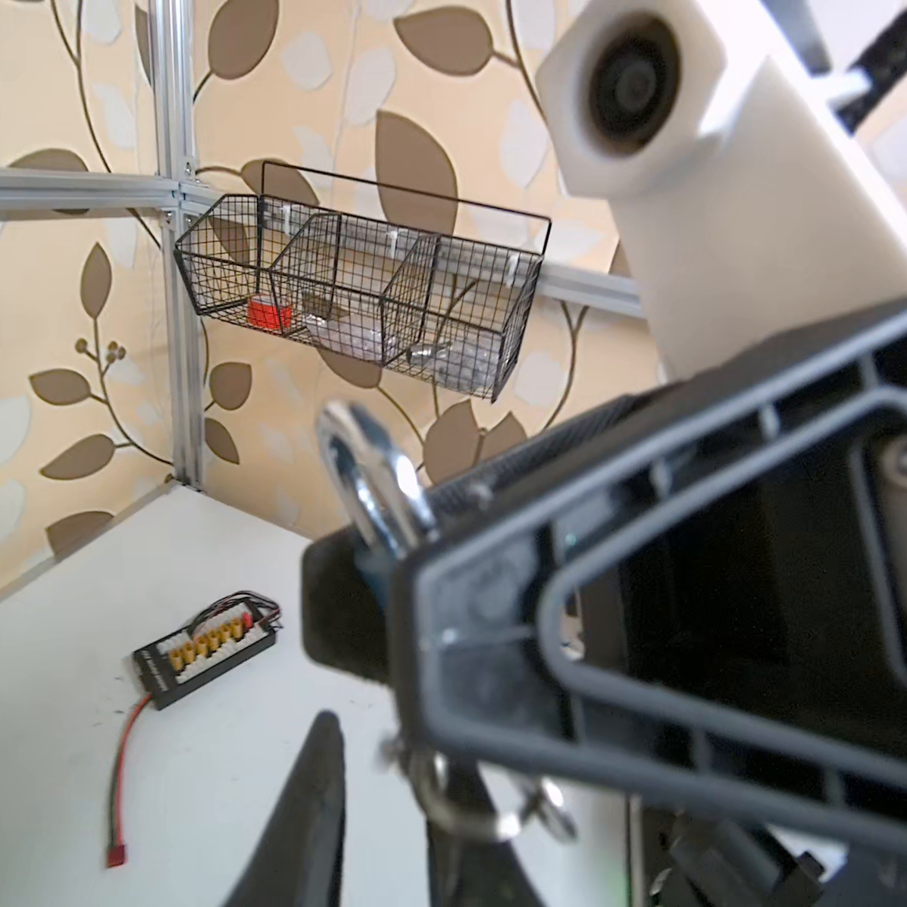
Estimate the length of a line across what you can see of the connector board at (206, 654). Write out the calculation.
Real span: about 6.0 cm
Opposite edges: (192, 626), (218, 675)
Apparent span = sqrt((218 - 192)^2 + (675 - 626)^2) = 55 px
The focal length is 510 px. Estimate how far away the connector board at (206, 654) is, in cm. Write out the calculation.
Distance = focal length * real span / apparent span = 510 * 6.0 / 55 = 55.6 cm
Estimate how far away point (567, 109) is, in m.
0.11
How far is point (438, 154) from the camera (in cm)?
56.5
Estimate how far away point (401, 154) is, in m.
0.58
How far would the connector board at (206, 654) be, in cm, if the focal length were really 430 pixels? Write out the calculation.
Distance = focal length * real span / apparent span = 430 * 6.0 / 55 = 46.9 cm
